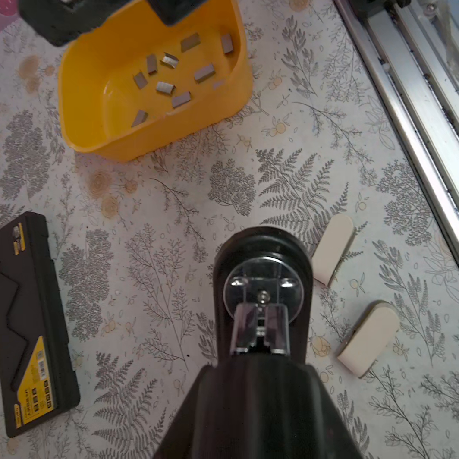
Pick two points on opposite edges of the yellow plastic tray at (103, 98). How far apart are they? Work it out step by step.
Actual size ≈ 24.7 cm
Edges: (59, 111), (244, 31)
Size in pixels = √((244 - 59)² + (111 - 31)²) = 202 px
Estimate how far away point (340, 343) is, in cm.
27.8
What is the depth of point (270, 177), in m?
0.332
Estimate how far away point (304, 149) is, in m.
0.326
